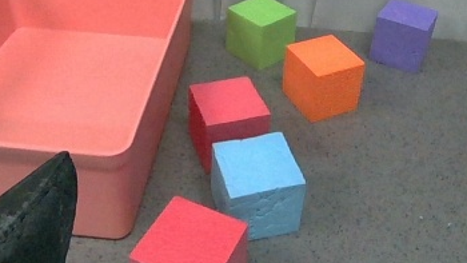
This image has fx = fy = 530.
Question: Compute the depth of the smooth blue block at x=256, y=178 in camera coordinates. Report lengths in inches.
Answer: 16.0

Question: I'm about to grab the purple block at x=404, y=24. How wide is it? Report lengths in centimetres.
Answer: 6.5

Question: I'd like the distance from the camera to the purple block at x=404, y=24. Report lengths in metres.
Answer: 0.620

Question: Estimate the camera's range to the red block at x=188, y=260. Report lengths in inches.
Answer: 13.3

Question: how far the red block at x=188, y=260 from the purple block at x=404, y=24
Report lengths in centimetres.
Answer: 40.0

